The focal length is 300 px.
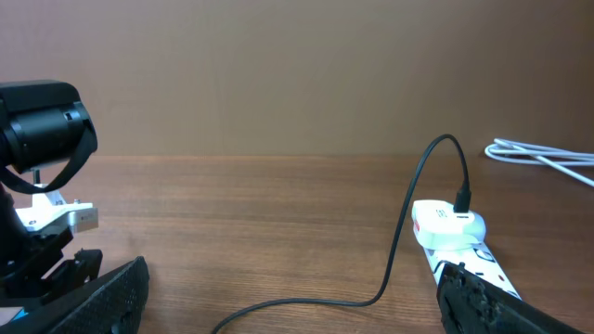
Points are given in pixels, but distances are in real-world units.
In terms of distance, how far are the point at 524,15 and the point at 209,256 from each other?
2.067 feet

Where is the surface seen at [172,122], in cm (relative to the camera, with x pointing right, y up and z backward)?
(-26.0, 9.5, -64.2)

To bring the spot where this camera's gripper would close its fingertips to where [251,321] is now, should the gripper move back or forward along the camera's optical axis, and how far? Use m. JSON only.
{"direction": "forward", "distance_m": 0.196}

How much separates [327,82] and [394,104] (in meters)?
0.140

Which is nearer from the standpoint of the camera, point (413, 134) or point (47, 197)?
point (47, 197)

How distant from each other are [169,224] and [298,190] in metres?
0.208

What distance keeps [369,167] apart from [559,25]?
15.51 inches

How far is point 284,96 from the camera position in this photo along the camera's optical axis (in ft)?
1.962

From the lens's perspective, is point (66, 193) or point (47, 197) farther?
point (66, 193)

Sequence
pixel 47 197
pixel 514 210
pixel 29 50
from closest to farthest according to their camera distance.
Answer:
pixel 47 197, pixel 514 210, pixel 29 50

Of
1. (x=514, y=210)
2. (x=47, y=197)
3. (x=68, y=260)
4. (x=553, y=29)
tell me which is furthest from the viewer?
(x=553, y=29)

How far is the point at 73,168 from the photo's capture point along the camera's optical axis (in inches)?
10.20

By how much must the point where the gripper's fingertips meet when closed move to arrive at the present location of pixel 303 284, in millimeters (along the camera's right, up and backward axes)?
(10, -94, -234)

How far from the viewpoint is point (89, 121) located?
0.265m

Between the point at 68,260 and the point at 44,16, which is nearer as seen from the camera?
the point at 68,260

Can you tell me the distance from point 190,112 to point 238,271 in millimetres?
395

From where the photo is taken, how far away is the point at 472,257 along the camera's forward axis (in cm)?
31.7

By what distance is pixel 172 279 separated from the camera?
343mm

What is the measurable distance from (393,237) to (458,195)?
96 mm

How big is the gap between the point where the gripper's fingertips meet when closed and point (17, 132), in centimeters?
25.3

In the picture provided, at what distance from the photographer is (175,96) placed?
2.022 ft

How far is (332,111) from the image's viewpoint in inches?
23.75

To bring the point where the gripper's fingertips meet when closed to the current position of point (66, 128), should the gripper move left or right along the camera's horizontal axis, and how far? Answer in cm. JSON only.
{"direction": "left", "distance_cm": 19.0}

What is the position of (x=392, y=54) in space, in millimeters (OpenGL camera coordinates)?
(179, 205, -547)

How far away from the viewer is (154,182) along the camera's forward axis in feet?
1.846

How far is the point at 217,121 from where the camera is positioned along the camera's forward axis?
0.632m

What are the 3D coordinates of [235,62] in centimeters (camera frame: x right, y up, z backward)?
(-11.2, 19.9, -57.7)
